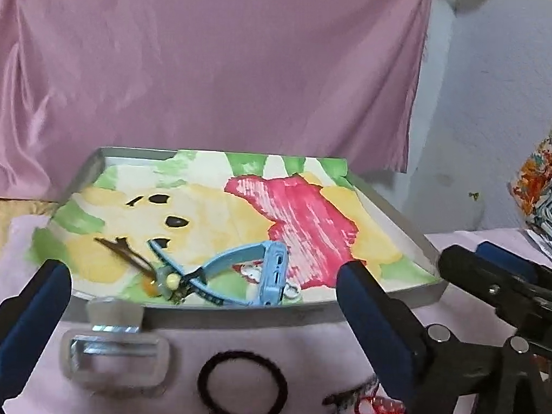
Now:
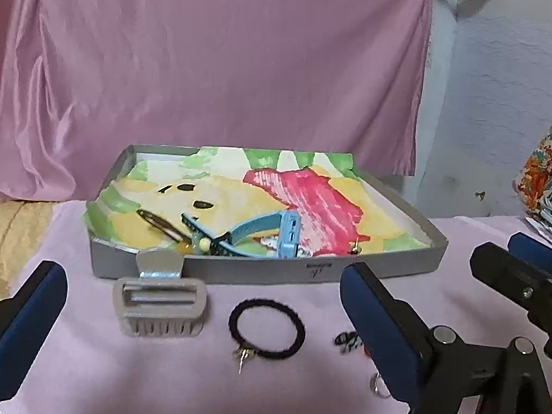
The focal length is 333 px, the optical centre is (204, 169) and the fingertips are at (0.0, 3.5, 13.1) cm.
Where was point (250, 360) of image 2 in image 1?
out of view
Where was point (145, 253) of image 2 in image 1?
[98, 302]
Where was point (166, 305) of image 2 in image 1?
[124, 363]
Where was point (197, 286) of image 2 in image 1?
[159, 343]
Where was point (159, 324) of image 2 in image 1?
[114, 389]
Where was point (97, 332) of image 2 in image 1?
[46, 384]
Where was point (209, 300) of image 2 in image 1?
[175, 356]
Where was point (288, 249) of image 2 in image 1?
[272, 294]
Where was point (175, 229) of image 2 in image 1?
[140, 256]
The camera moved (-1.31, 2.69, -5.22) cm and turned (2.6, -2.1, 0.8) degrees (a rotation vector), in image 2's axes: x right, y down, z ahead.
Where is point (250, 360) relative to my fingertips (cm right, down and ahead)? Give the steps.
Same point in image 1: out of view, so can't triangulate
Depth by eye ~ 19.1 cm
Right of the camera ~ 3.0 cm
Down from the camera ~ 12.5 cm
From the fingertips = (right, down, depth) - fingertips = (3.0, 12.5, 19.1) - (0.0, 3.5, 13.1) = (3.0, 9.0, 6.0) cm
Is that point where the fingertips would close? no
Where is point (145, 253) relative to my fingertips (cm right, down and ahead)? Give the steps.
Same point in image 1: (98, 302)
Lens distortion: too large to triangulate
Depth by eye ~ 22.2 cm
Right of the camera = (x - centre x) * depth / focal length = (145 - 204) * 22.2 / 333 = -3.9 cm
Down from the camera = (y - centre y) * depth / focal length = (253 - 169) * 22.2 / 333 = 5.6 cm
From the fingertips = (right, down, depth) - fingertips = (-3.9, 5.6, 22.2) - (0.0, 3.5, 13.1) = (-3.9, 2.1, 9.1) cm
Is that point where the fingertips would close? no
